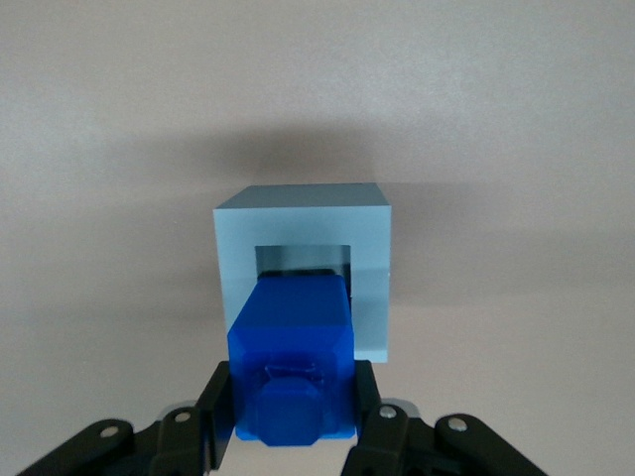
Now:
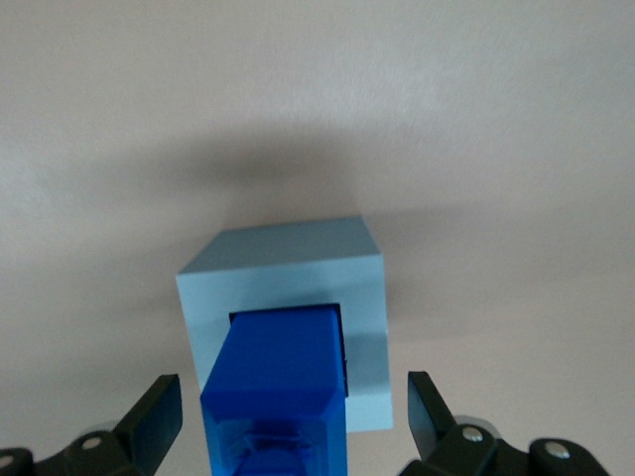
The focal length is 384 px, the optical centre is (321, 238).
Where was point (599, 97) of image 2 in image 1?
[607, 101]
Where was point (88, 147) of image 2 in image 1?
[144, 95]
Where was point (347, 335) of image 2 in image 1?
[353, 277]
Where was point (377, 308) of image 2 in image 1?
[382, 256]
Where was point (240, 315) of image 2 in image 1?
[264, 247]
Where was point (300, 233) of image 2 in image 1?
[321, 190]
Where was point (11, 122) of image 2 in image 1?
[80, 65]
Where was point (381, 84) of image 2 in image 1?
[409, 67]
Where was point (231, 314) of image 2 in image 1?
[256, 247]
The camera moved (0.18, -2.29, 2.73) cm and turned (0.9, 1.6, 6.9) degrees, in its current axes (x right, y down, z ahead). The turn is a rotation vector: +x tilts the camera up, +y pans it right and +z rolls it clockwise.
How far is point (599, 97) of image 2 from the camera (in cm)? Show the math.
Match in image 1: (607, 101)
Lens distortion: small
Corrected for the turn = (607, 101) rotated by (-0.9, -1.6, -6.9) degrees = (572, 79)
Parallax in x = 572 − 599 = -27 px
Pixels from centre = 572 − 321 = 251 px
Depth = (focal length × move right − pixels from centre × move ahead) ÷ parallax = (384 × 0.18 − 251 × 2.73) ÷ (-27) = (69.12 − 685.23) ÷ (-27) = -616.11 ÷ (-27) = 22.8 cm
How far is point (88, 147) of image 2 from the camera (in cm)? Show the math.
Match in image 1: (144, 95)
Lens distortion: small
Corrected for the turn = (144, 95) rotated by (-0.9, -1.6, -6.9) degrees = (116, 123)
Parallax in x = 116 − 88 = 28 px
Pixels from centre = 116 − 321 = -205 px
Depth = (focal length × move right − pixels from centre × move ahead) ÷ parallax = (384 × 0.18 − (-205) × 2.73) ÷ 28 = (69.12 − (-559.65)) ÷ 28 = 628.77 ÷ 28 = 22.5 cm
